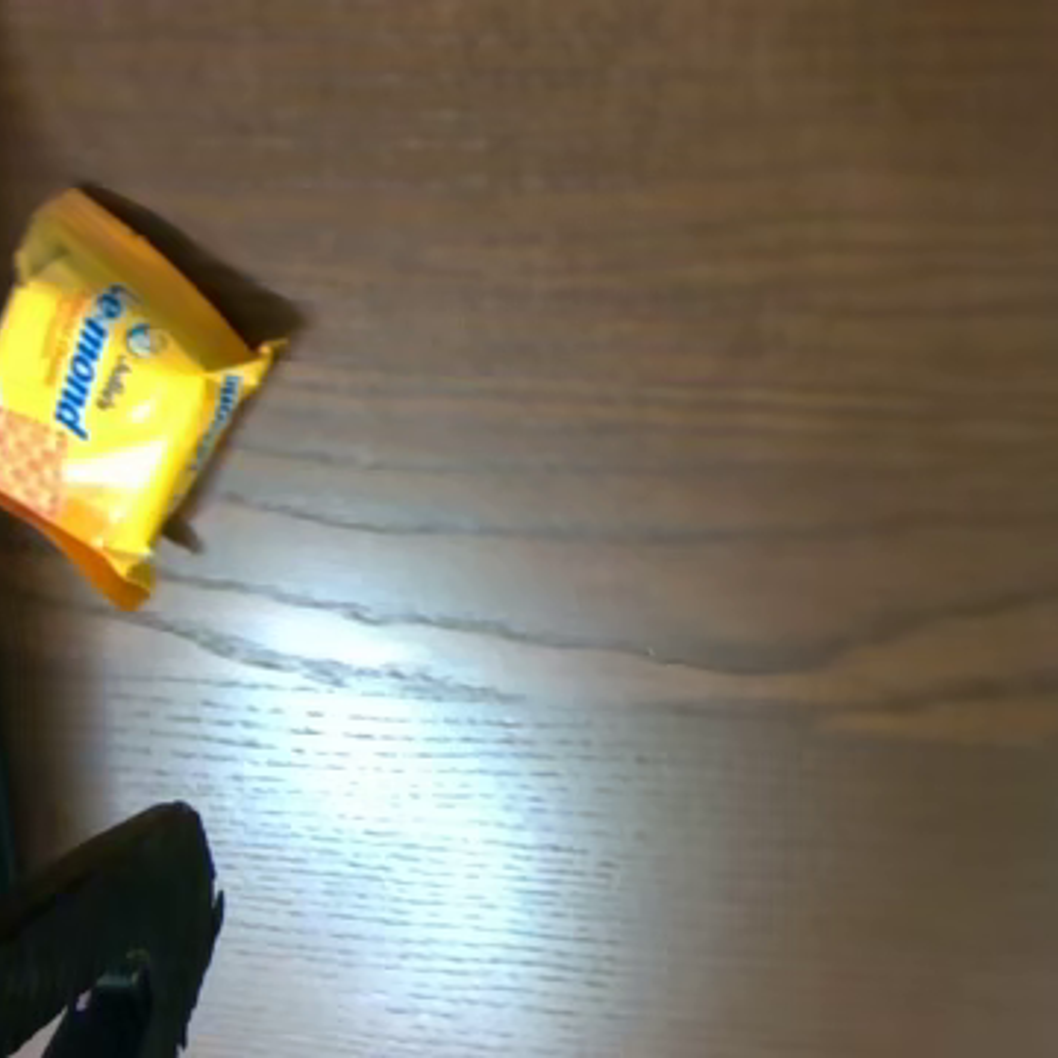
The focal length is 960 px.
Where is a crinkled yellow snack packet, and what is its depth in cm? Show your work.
Location: (121, 371)
Opposite edges: (29, 519), (167, 263)
Size in pixels = √((167 − 29)² + (519 − 263)²) = 291 px
Physical size ≈ 7.0 cm
Depth = focal length × physical size / size in pixels = 960 × 7.0 / 291 = 23.1 cm
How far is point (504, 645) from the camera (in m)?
0.25
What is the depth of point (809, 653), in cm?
25.0
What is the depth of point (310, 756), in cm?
26.8
